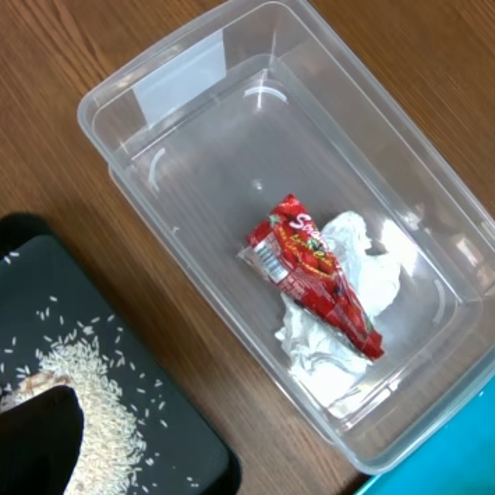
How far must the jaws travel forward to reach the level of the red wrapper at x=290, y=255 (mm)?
231 mm.

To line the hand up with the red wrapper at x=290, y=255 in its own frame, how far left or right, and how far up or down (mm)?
Left 7 mm, down 78 mm.

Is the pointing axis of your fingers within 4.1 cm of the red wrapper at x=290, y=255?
No.

